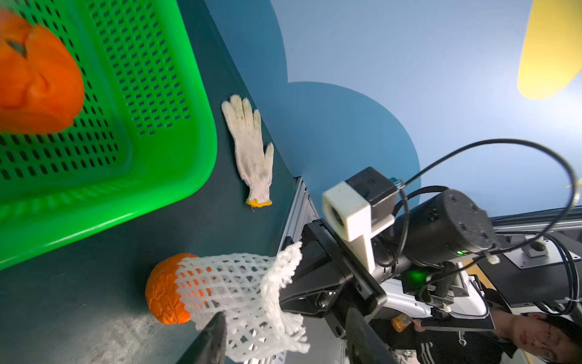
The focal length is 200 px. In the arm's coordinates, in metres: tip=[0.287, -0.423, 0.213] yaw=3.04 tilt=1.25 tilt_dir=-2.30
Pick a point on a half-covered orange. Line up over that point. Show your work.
Half-covered orange: at (164, 289)
Where the gripper would land: (101, 300)
Error right in the picture ≈ 0.031 m
Error up in the picture ≈ 0.007 m
Picture right, in the arm's axes = (cos(yaw), sin(yaw)) = (cos(3.04), sin(3.04)) = (-0.995, 0.101)
Picture up, in the arm's axes = (-sin(yaw), cos(yaw)) = (-0.101, -0.995)
Move = error right × picture right + error up × picture up = 0.031 × (-0.995, 0.101) + 0.007 × (-0.101, -0.995) = (-0.032, -0.004) m
Goal = tip + move = (0.287, -0.423) + (-0.032, -0.004) = (0.255, -0.427) m
Distance to move = √((-0.032)² + (-0.004)²) = 0.032 m
Lined up before the move (within 0.02 m)? 0.032 ≥ 0.02, so no
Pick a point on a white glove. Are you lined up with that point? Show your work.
White glove: at (250, 148)
Where the gripper would land: (101, 300)
Error right in the picture ≈ 0.163 m
Error up in the picture ≈ 0.246 m
Picture right, in the arm's axes = (cos(yaw), sin(yaw)) = (cos(3.04), sin(3.04)) = (-0.995, 0.101)
Picture up, in the arm's axes = (-sin(yaw), cos(yaw)) = (-0.101, -0.995)
Move = error right × picture right + error up × picture up = 0.163 × (-0.995, 0.101) + 0.246 × (-0.101, -0.995) = (-0.187, -0.228) m
Goal = tip + move = (0.287, -0.423) + (-0.187, -0.228) = (0.100, -0.651) m
Distance to move = √((-0.187)² + (-0.228)²) = 0.295 m
Lined up (within 0.02 m)? 0.295 ≥ 0.02, so no
